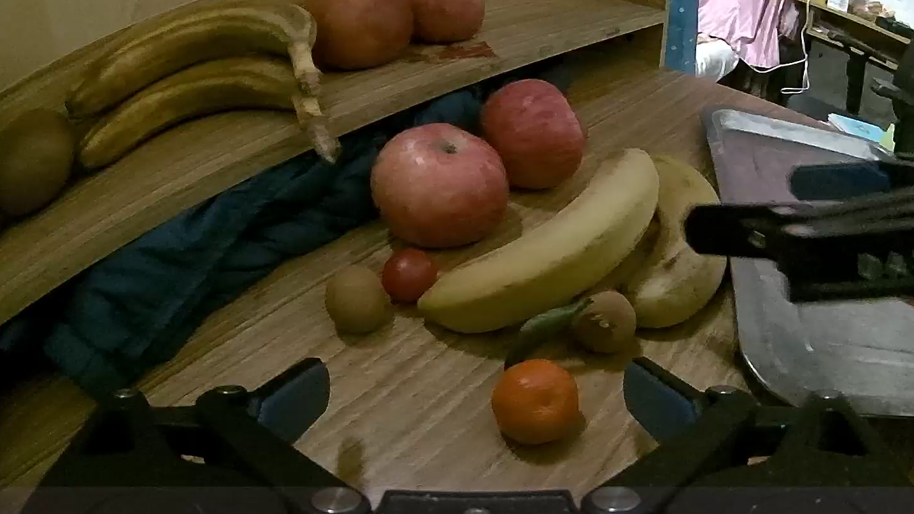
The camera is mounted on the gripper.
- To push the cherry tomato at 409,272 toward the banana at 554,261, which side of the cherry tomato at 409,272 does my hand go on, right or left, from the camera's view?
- left
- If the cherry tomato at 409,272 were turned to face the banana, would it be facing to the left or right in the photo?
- right
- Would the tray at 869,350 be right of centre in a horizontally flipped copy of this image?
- no
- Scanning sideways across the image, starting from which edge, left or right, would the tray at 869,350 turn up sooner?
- right
